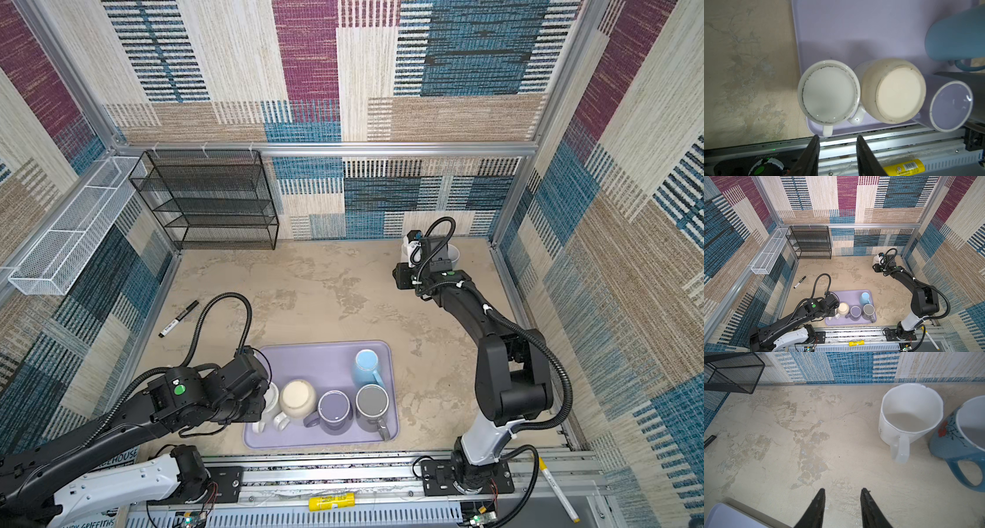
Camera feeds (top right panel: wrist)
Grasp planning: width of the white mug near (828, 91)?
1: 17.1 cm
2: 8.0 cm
2
